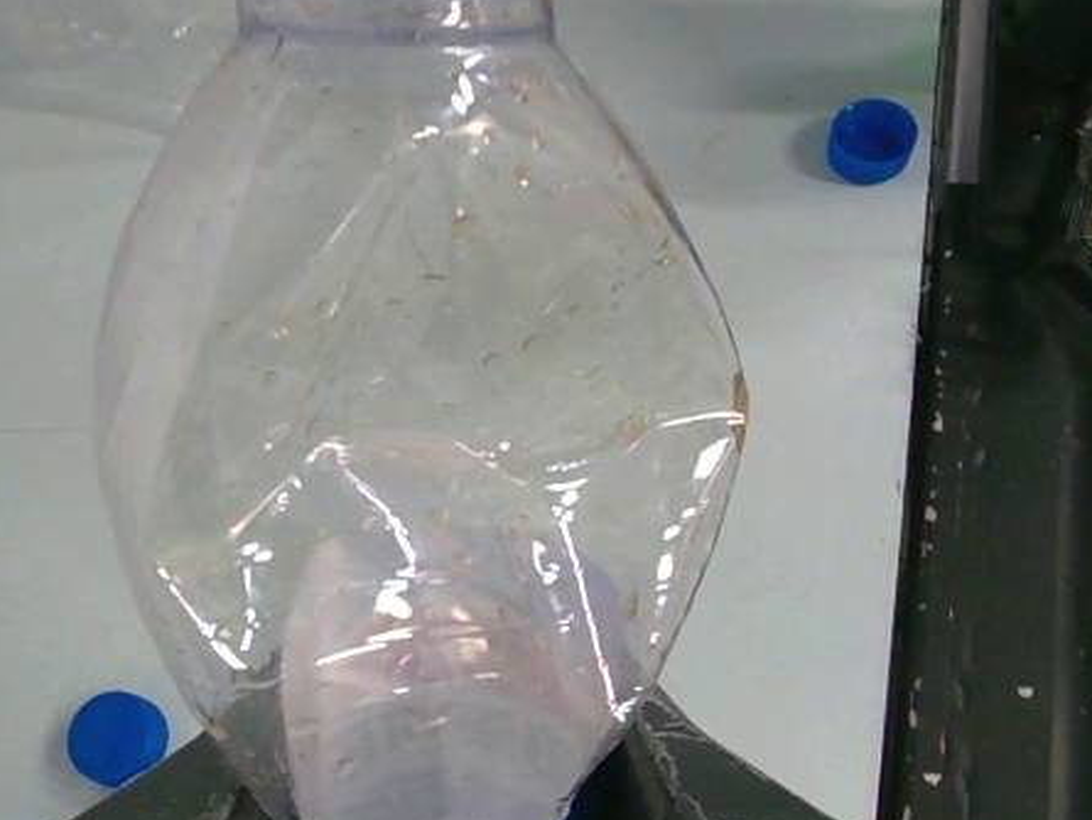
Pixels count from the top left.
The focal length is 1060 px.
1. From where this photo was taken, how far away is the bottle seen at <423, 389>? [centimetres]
9.0 cm
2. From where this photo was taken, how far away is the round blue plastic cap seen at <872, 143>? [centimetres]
38.5 cm
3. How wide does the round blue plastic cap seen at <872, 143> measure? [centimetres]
3.0 cm
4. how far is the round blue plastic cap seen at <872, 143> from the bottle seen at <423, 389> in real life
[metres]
0.356 m
